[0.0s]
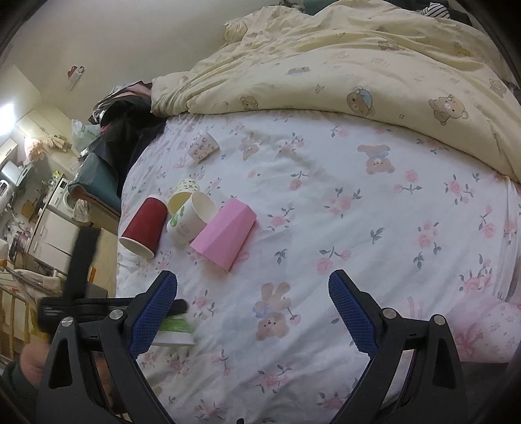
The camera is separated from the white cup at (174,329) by 198 millimetres.
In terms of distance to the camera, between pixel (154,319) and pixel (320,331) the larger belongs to pixel (320,331).
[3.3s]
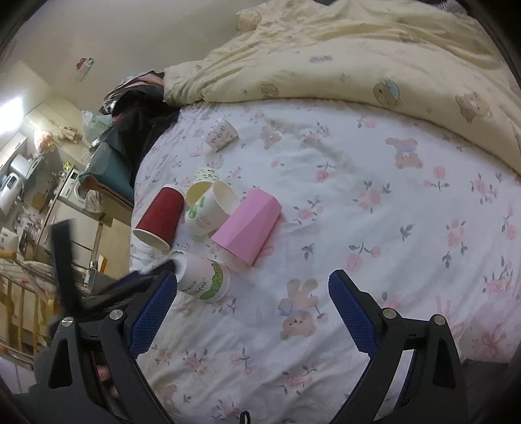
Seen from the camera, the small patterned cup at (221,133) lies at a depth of 436 millimetres.
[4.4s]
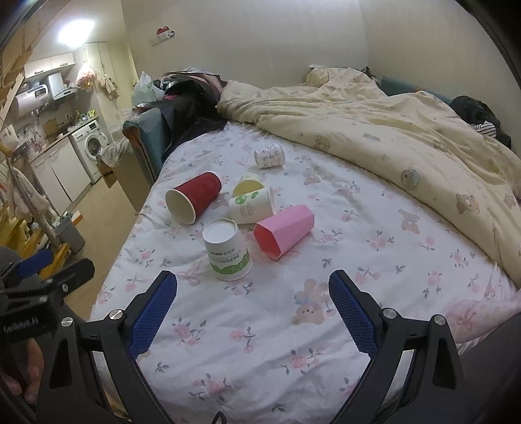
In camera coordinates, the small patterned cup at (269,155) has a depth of 528 millimetres.
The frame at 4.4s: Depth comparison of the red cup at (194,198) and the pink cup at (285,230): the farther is the red cup.
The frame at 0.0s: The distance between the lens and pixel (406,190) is 207 millimetres.
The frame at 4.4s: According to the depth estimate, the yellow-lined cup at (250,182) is 395 millimetres from the camera.
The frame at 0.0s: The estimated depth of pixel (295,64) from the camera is 371 millimetres.
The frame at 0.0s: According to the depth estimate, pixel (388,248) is 192 millimetres from the camera.
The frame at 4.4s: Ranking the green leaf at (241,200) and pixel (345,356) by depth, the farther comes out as the green leaf at (241,200).
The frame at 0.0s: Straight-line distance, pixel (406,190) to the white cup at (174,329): 341 millimetres.
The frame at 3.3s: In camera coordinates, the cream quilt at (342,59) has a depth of 277 millimetres.
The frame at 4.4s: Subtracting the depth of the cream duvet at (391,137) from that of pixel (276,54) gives 731 millimetres.
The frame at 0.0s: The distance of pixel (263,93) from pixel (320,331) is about 464 millimetres.
